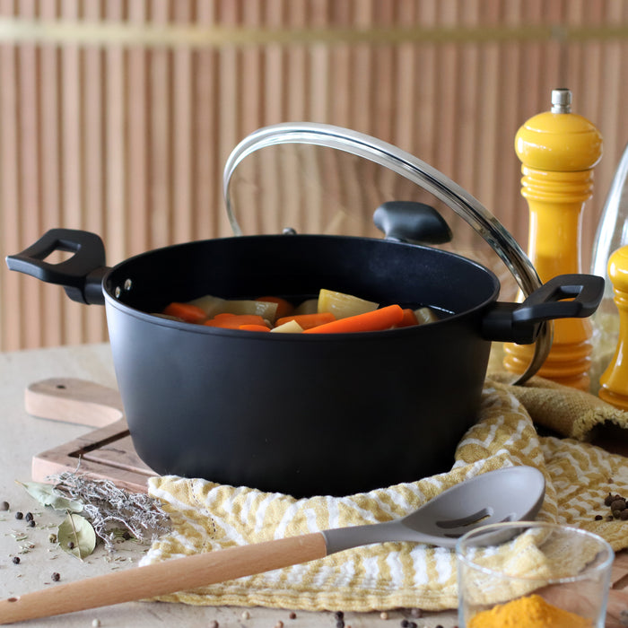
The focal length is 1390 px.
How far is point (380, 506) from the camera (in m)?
0.79
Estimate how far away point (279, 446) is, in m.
0.79
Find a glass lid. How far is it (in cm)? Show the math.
Pixel: (357, 189)
Endpoints: (233, 152), (540, 281)
Size in pixels = √((540 - 233)² + (281 - 152)²) = 333 px
Actual size ≈ 22.8 cm
Depth = focal length × actual size / size in pixels = 1390 × 22.8 / 333 = 95.2 cm
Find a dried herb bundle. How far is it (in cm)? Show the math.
Pixel: (114, 509)
Endpoints: (49, 477), (164, 532)
Size in pixels = √((164 - 49)² + (532 - 477)²) = 127 px
Actual size ≈ 7.5 cm
Depth = focal length × actual size / size in pixels = 1390 × 7.5 / 127 = 82.1 cm
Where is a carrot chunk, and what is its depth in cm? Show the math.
Pixel: (362, 322)
Endpoints: (304, 333), (403, 314)
Size in pixels = √((403 - 304)² + (333 - 314)²) = 101 px
Actual size ≈ 6.3 cm
Depth = focal length × actual size / size in pixels = 1390 × 6.3 / 101 = 86.7 cm
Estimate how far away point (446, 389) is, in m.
0.81
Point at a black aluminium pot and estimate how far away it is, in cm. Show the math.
Pixel: (290, 373)
Endpoints: (7, 261), (586, 315)
Size in pixels = √((586 - 7)² + (315 - 261)²) = 582 px
Actual size ≈ 33.7 cm
Depth = focal length × actual size / size in pixels = 1390 × 33.7 / 582 = 80.5 cm
